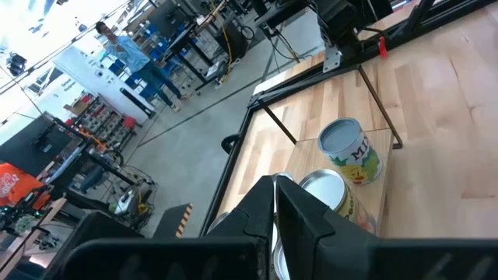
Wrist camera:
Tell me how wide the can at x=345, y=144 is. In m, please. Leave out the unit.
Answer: 0.057
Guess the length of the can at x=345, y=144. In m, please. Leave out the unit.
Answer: 0.107
